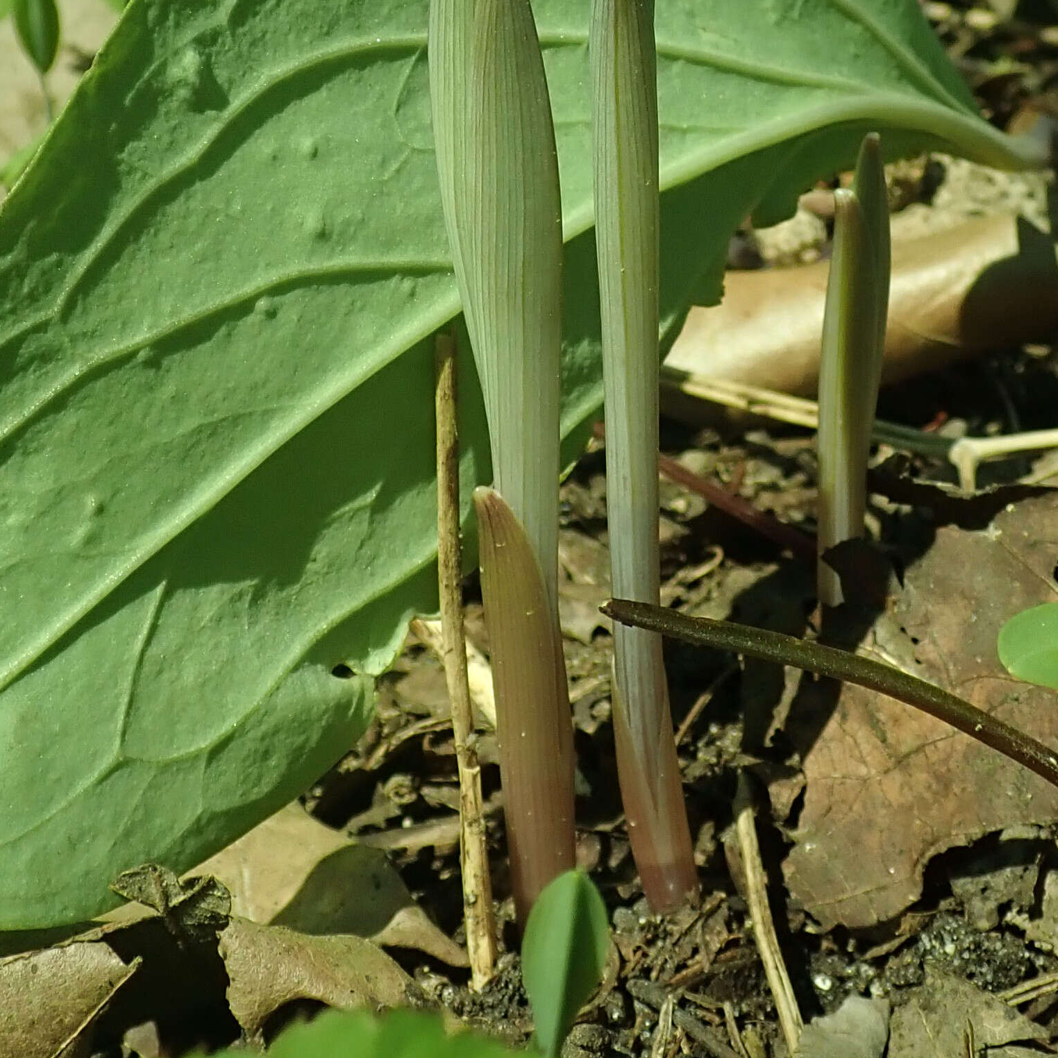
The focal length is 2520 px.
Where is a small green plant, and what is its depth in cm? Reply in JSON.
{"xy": [849, 361], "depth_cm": 25.3}
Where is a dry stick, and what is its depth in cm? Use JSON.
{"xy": [455, 668], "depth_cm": 25.1}
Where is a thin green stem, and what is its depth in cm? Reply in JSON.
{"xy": [950, 716], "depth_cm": 22.7}
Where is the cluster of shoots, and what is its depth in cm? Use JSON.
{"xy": [533, 300], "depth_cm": 22.1}
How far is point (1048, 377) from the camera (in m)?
0.324
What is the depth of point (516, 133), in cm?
21.1
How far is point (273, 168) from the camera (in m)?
0.239
